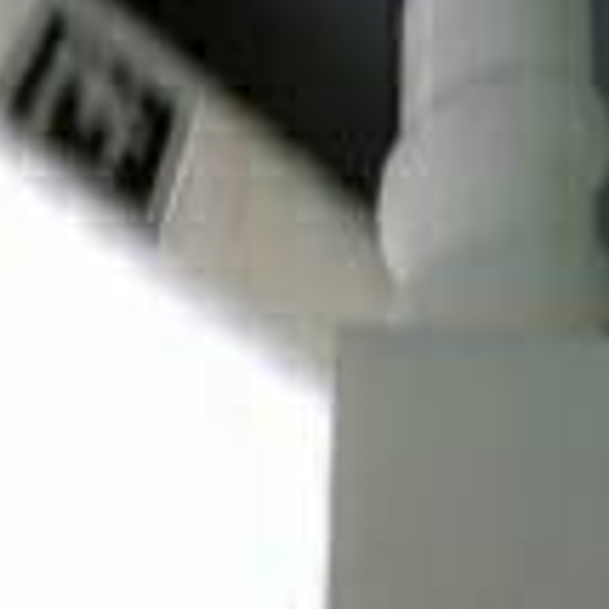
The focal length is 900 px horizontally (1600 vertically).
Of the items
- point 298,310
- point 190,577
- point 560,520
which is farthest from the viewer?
point 190,577

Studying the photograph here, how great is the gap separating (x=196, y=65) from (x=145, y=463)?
48 millimetres

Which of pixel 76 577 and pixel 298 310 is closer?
pixel 298 310

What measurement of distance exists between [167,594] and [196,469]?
0.071ft

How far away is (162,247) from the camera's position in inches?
5.41

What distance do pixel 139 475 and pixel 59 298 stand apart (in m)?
0.025

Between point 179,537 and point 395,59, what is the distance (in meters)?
0.073

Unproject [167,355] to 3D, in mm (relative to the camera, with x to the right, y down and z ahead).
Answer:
(-24, 5, 168)

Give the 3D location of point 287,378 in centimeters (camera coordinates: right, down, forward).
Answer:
(-0.3, 0.6, 13.7)

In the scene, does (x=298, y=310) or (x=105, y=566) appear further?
(x=105, y=566)

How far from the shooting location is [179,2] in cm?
15.1

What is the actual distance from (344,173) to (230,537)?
0.171 feet

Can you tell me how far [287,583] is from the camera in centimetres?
18.7

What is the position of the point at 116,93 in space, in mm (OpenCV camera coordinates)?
(-29, -18, 146)

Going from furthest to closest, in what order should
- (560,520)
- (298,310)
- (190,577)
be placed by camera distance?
(190,577), (298,310), (560,520)

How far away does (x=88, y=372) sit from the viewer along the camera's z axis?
0.172 metres

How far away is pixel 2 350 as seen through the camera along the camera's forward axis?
17.4cm

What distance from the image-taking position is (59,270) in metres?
0.166

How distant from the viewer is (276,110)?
155 mm

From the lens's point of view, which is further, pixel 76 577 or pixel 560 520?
pixel 76 577

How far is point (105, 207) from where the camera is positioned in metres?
0.136

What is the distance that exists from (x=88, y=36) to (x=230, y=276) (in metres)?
0.032

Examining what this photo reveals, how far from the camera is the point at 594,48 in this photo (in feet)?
0.463
